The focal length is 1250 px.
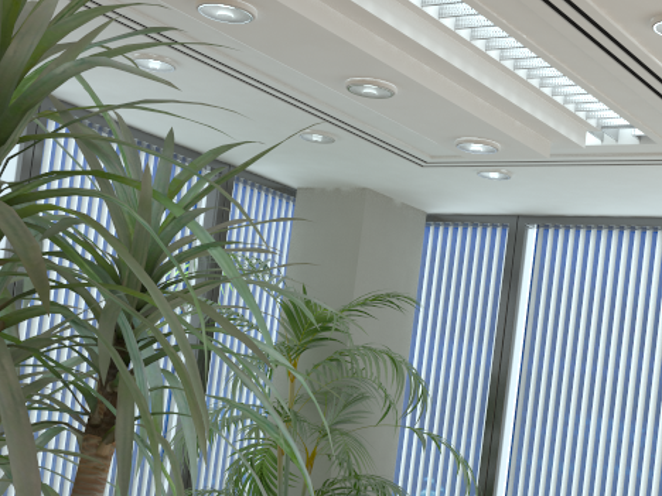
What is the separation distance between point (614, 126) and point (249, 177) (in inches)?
122

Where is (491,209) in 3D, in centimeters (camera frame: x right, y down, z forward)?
(113, -27, 879)

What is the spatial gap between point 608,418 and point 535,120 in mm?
3138

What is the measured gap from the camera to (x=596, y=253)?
861cm

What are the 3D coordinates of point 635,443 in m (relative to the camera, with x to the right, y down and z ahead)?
(2.03, 1.30, 8.13)

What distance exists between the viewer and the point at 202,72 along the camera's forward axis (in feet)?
20.6

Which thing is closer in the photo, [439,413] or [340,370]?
[340,370]

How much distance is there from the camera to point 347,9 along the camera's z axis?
4.71 m

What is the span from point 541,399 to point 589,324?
2.04 ft

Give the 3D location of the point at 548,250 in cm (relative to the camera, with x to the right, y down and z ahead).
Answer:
(154, 2, 879)

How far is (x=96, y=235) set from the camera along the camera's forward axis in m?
7.71

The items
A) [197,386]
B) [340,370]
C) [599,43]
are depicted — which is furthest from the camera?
[340,370]

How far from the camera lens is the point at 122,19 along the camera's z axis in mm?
5537

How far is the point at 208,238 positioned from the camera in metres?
1.52

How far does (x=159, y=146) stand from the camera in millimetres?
7914

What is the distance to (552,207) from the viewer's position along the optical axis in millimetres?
8387

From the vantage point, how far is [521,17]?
15.8 feet

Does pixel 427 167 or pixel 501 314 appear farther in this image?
pixel 501 314

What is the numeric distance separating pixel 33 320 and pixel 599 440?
3.78 metres

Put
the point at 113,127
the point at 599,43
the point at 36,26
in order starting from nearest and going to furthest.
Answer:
the point at 36,26 → the point at 113,127 → the point at 599,43

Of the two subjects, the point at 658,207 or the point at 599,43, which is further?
the point at 658,207

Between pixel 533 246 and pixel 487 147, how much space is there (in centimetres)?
296

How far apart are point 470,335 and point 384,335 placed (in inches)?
27.0
